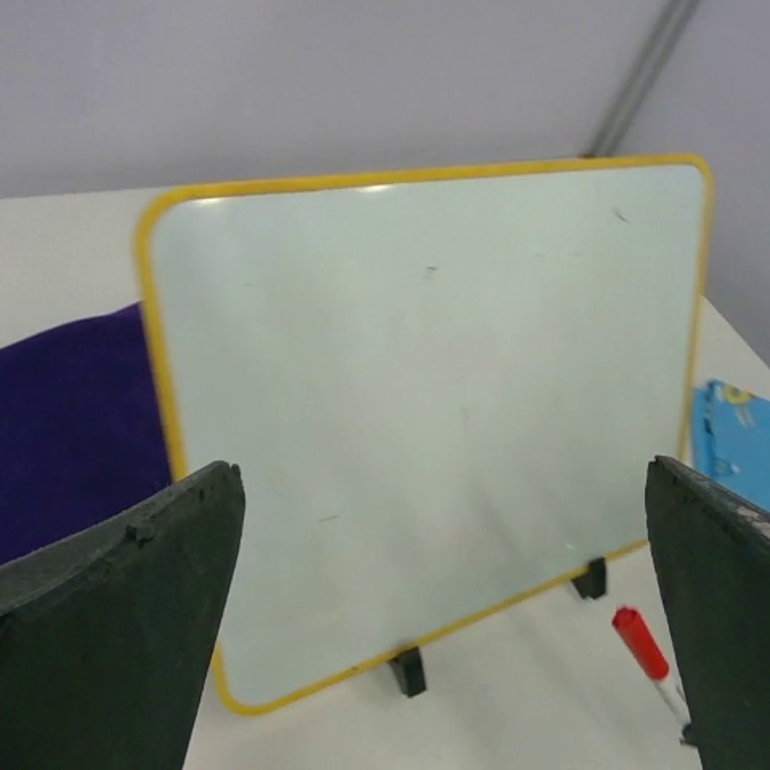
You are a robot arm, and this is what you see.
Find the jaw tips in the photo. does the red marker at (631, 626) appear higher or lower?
In the photo, the red marker at (631, 626) appears lower than the jaw tips.
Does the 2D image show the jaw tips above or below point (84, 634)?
The jaw tips appear above point (84, 634) in the 2D image.
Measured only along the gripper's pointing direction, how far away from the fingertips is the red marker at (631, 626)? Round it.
That'd be 2 cm.
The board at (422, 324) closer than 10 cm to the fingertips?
Nope
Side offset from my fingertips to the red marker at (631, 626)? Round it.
Maybe 8 cm to the right.
